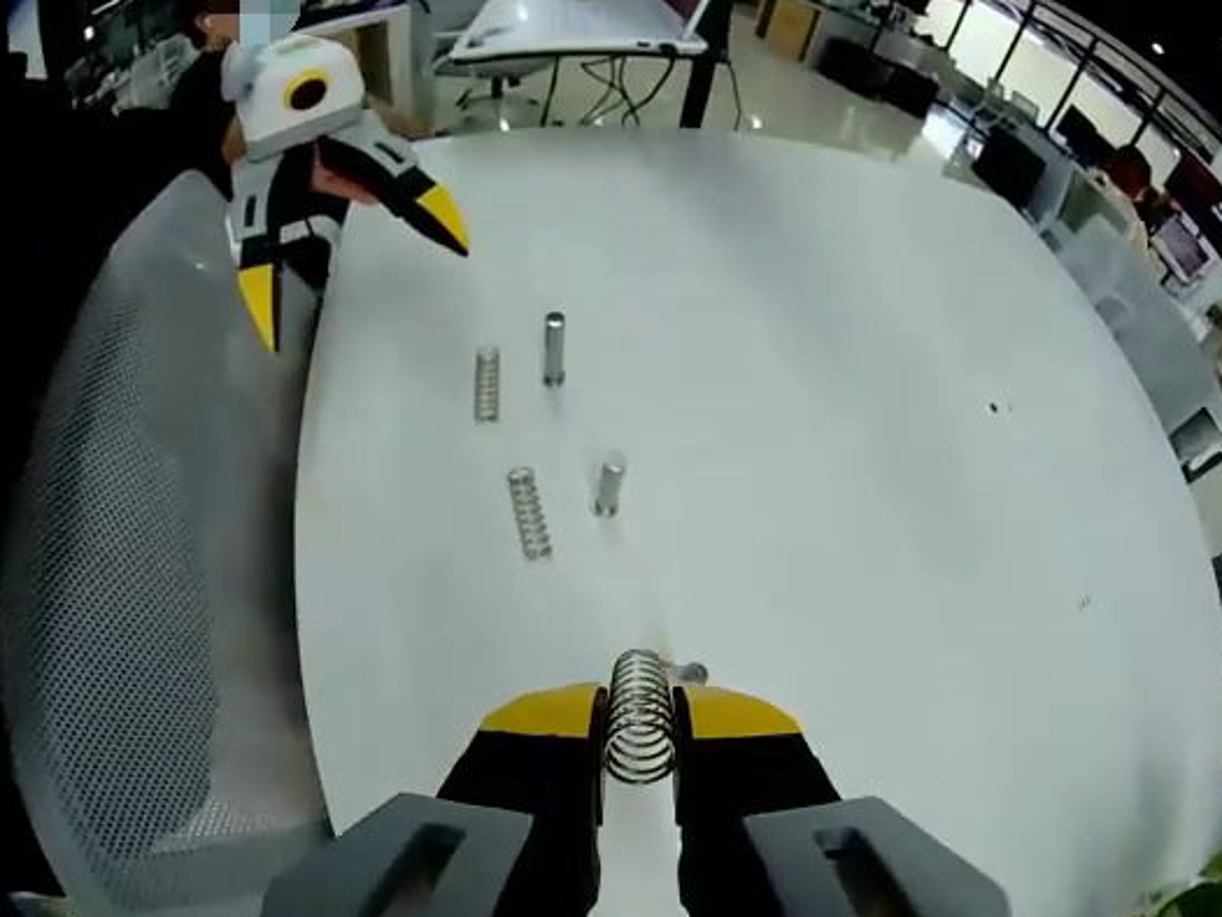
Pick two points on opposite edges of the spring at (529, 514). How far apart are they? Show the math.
Actual span: about 5.4 cm
Edge pixels: (519, 468), (539, 557)
Span in the image = sqrt((539 - 519)^2 + (557 - 468)^2) = 91 px
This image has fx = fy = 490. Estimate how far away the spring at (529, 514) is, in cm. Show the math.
Depth = focal length * actual span / span in the image = 490 * 5.4 / 91 = 29.1 cm
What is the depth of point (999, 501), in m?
0.33
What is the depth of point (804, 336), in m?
0.38
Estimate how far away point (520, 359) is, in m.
0.33
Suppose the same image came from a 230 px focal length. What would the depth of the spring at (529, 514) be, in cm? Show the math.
Depth = focal length * actual span / span in the image = 230 * 5.4 / 91 = 13.6 cm
